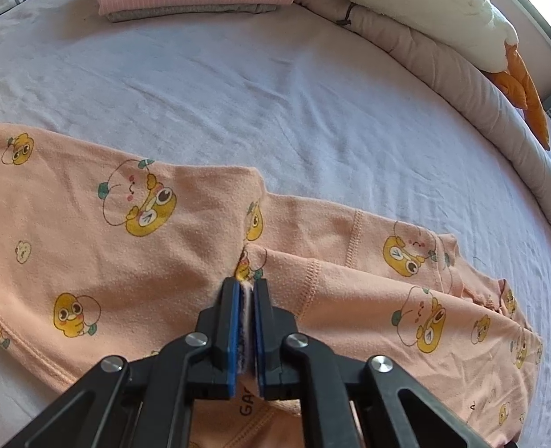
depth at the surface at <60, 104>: 14.0 centimetres
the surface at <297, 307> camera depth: 12.5 centimetres
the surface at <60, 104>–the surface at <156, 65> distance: 8.6 centimetres
